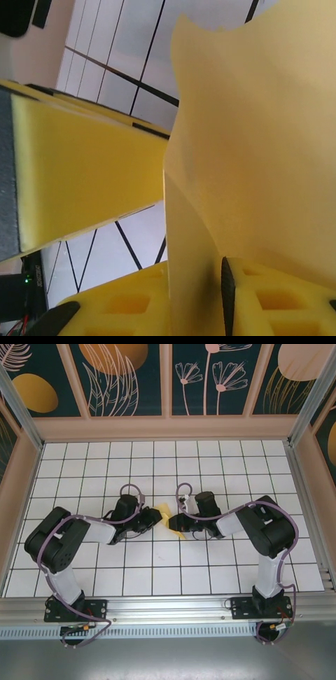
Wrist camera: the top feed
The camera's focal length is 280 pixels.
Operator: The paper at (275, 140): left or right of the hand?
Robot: Right
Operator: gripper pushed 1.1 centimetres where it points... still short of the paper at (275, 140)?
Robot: Yes
